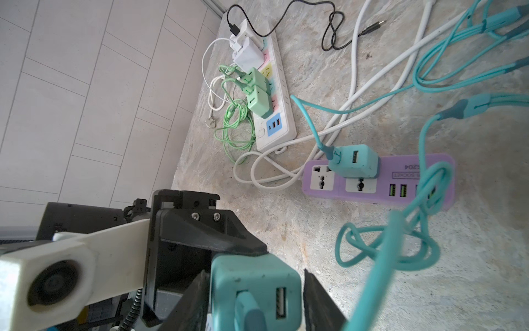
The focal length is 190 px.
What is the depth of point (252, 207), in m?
0.393
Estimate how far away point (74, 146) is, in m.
0.591
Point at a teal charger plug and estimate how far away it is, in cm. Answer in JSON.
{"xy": [353, 161], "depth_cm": 19.4}
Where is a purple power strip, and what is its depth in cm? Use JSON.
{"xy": [390, 189], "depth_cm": 20.7}
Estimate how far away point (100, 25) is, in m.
0.562
